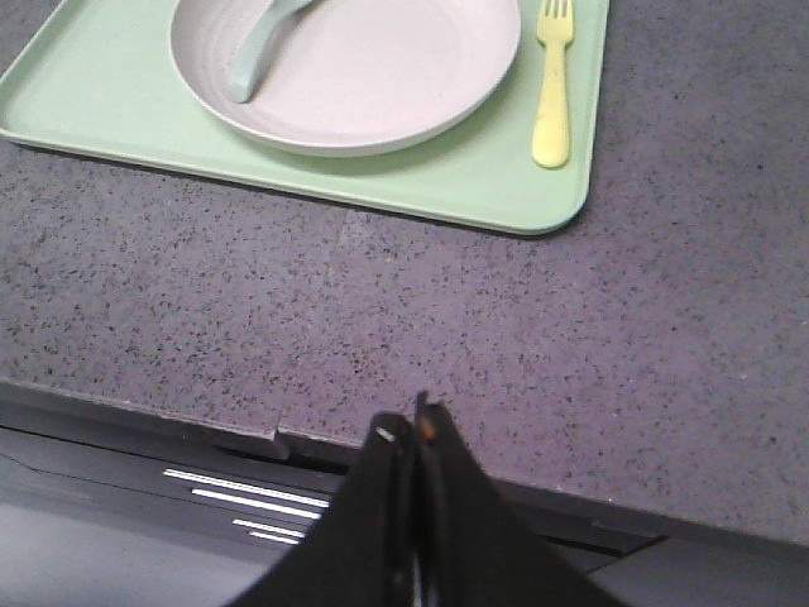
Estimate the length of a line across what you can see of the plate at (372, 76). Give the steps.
Actual size ≈ 19.3 cm
Opposite edges: (182, 78), (501, 78)
Apparent size = 501 - 182 = 319 px
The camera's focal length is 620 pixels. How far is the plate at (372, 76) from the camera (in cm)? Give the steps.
Distance from the camera = focal length * actual size / apparent size = 620 * 19.3 / 319 = 37.5 cm
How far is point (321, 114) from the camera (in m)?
0.396
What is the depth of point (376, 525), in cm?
7.6
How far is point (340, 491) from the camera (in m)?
0.086
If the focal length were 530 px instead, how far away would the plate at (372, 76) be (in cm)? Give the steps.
Distance from the camera = focal length * actual size / apparent size = 530 * 19.3 / 319 = 32.1 cm
